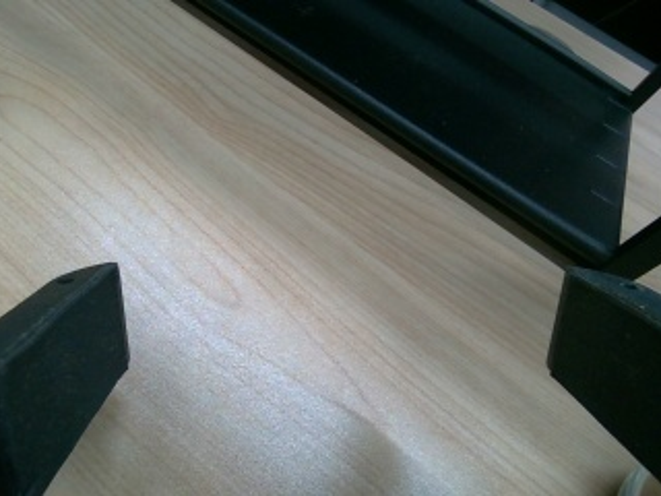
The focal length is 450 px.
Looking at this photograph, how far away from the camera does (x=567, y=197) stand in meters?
0.20

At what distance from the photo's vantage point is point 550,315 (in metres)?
0.17

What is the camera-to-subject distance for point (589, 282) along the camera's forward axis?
0.08 metres

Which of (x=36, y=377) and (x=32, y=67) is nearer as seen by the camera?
(x=36, y=377)

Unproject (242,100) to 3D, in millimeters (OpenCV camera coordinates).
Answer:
(-36, -60, 180)

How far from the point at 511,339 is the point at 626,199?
14.9 centimetres

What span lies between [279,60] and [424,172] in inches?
3.37

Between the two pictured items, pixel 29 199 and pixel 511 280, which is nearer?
pixel 29 199

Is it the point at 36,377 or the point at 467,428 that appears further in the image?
the point at 467,428

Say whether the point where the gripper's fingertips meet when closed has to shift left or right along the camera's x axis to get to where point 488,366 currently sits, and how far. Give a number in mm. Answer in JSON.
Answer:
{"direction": "right", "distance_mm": 48}

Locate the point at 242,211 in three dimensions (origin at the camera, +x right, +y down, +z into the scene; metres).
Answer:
(-0.028, -0.012, 0.143)

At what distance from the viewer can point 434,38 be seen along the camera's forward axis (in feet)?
0.86

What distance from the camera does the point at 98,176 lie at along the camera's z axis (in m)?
0.13

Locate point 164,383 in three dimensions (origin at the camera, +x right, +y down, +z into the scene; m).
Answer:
(-0.039, 0.032, 0.102)

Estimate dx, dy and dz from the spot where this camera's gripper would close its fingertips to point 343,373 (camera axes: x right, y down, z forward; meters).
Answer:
(0.003, 0.027, 0.009)

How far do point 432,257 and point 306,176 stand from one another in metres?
0.05

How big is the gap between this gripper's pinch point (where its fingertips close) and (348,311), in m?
0.03

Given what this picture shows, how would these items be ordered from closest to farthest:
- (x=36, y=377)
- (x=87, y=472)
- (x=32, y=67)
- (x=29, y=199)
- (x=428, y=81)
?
(x=36, y=377) < (x=87, y=472) < (x=29, y=199) < (x=32, y=67) < (x=428, y=81)

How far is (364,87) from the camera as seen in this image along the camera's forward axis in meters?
0.20

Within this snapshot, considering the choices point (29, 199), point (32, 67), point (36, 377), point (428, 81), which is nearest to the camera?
point (36, 377)

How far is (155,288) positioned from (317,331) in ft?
0.15

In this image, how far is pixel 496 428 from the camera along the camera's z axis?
5.12 inches

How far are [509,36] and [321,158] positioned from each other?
21.0 cm

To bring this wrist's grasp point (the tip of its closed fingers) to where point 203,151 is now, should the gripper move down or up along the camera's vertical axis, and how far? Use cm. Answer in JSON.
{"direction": "up", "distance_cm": 4.0}

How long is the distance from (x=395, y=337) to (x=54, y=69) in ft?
0.49

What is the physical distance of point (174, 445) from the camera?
9.5 centimetres

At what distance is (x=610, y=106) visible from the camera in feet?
0.97
